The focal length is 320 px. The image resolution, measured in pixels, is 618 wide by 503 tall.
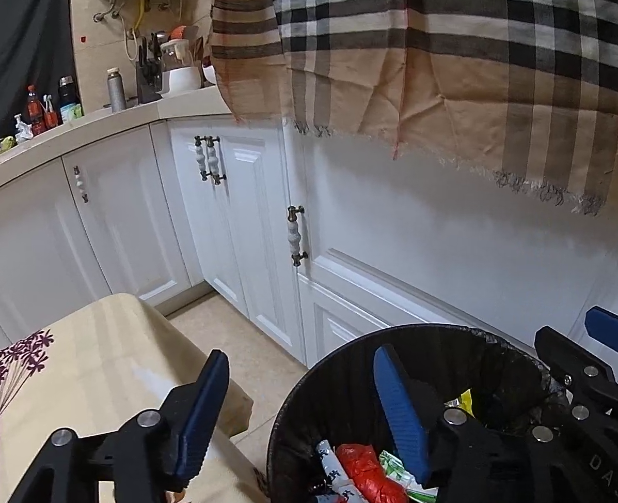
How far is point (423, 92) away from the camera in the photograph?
0.252m

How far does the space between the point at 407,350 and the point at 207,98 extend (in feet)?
1.967

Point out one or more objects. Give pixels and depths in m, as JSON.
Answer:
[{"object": "floral tablecloth", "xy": [38, 385], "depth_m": 0.169}, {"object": "black bin", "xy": [296, 425], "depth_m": 0.252}]

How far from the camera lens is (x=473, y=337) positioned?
292 mm

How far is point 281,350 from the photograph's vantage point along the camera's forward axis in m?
0.978

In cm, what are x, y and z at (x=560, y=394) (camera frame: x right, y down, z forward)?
(23.8, 12.6, 20.2)

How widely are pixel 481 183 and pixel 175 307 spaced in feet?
3.783

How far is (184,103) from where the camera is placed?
674 mm

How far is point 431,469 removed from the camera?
5.9 centimetres

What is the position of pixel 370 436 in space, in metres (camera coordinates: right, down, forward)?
(0.070, 0.201, 0.300)

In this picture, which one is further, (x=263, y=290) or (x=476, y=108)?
(x=263, y=290)

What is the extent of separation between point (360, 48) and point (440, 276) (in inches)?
11.46

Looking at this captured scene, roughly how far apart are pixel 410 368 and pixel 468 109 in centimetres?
26.4

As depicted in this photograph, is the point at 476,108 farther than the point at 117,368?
Yes

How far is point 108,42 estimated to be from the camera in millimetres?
973

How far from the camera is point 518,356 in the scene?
0.847 feet

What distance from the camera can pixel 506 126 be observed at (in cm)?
21.3

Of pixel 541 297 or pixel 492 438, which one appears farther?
pixel 541 297
